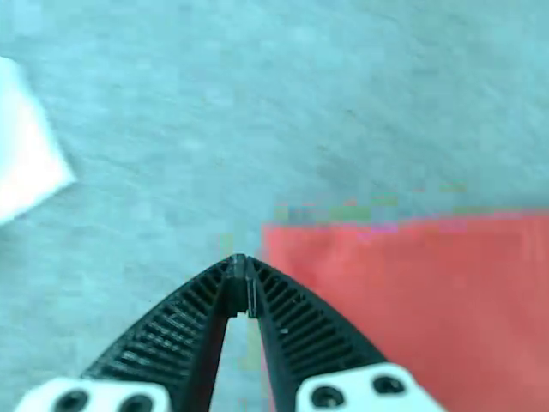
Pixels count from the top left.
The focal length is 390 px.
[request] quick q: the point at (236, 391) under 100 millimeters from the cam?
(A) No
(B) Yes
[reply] A
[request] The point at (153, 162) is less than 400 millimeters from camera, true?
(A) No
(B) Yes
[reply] B
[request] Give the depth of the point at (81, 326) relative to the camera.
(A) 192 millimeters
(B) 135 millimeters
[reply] A
